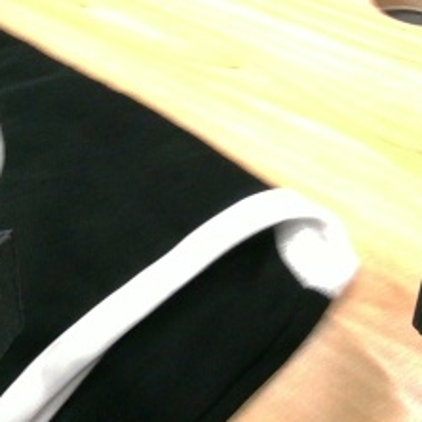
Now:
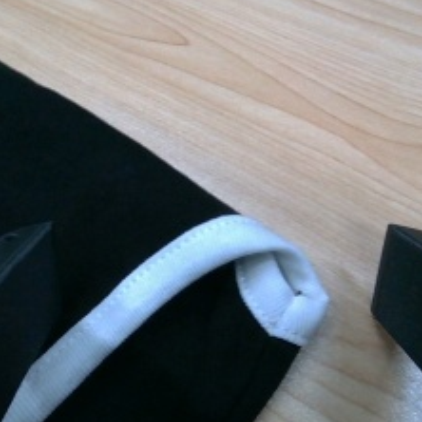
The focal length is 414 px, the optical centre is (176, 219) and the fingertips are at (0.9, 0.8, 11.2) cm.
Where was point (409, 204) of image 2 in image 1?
out of view
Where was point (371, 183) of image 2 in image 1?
[397, 183]
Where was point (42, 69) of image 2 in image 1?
[120, 81]
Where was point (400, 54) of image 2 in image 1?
out of view
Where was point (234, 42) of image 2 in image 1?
[281, 68]
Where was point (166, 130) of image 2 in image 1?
[221, 132]
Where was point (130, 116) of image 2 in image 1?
[191, 120]
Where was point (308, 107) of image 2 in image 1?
[343, 121]
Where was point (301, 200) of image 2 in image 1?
[335, 192]
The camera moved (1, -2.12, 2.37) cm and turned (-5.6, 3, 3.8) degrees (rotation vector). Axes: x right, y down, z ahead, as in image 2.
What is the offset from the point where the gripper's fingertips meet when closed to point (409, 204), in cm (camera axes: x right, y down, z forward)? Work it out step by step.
In image 1: out of view, so can't triangulate
Depth by eye ≈ 11.8 cm
Right of the camera = (x - centre x) * depth / focal length = (409 - 176) * 11.8 / 414 = 6.6 cm
Down from the camera = (y - centre y) * depth / focal length = (204 - 219) * 11.8 / 414 = -0.4 cm
From the fingertips = (right, down, depth) - fingertips = (6.6, -0.4, 11.8) - (0.9, 0.8, 11.2) = (5.7, -1.2, 0.6) cm
If I closed now, would that point be between the fingertips? no
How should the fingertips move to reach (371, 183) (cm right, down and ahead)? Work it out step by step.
In image 1: (397, 183)
Lens distortion: small
Corrected for the turn = (397, 183) rotated by (5.6, -3, -3.8) degrees = (369, 129)
Parallax in y = 129 - 183 = -54 px
Pixels from centre = 129 - 219 = -90 px
Depth = (focal length * move down - pixels from centre * move ahead) / parallax = (414 * (-2.12) - (-90) * 2.37) / (-54) = (-877.68 - (-213.3)) / (-54) = -664.38 / (-54) = 12.3 cm
Right of the camera = (x - centre x) * depth / focal length = (371 - 176) * 12.3 / 414 = 5.8 cm
Down from the camera = (y - centre y) * depth / focal length = (183 - 219) * 12.3 / 414 = -1.1 cm
From the fingertips = (right, down, depth) - fingertips = (5.8, -1.1, 12.3) - (0.9, 0.8, 11.2) = (4.9, -1.9, 1.1) cm
If I closed now, would that point be between the fingertips? no
